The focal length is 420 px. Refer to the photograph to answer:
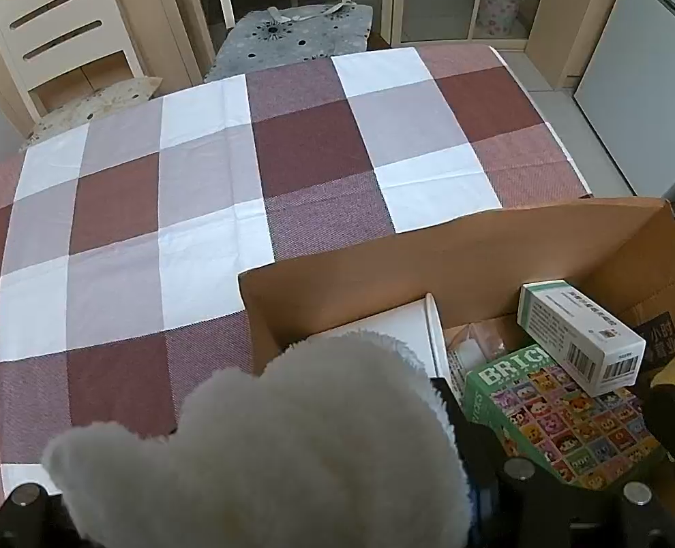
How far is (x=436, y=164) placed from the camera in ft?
1.213

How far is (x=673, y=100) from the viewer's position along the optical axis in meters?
0.850

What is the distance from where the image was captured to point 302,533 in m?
0.062

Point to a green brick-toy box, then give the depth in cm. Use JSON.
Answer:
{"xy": [556, 425], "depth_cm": 17.3}

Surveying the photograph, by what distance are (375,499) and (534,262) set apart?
0.173 m

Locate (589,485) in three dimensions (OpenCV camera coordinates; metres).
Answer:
(0.108, 0.090, 0.139)

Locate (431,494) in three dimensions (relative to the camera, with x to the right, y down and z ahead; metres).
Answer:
(0.017, 0.039, 0.066)

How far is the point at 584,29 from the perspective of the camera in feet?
3.534

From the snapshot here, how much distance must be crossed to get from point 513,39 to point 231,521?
186.1 cm

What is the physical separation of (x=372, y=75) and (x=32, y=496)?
45.9 cm

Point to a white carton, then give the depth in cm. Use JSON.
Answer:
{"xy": [583, 336], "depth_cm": 18.0}

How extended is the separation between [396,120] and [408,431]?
371mm

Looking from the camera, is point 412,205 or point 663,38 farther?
point 663,38

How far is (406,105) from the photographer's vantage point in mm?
402

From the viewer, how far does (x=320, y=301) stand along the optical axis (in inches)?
7.24

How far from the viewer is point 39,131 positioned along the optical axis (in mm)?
834

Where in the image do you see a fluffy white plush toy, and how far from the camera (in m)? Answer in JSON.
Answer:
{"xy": [276, 465], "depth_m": 0.067}

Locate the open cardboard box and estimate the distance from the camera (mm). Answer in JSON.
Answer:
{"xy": [453, 248], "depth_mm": 170}

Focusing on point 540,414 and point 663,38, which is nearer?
point 540,414

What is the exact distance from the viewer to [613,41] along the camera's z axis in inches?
39.61
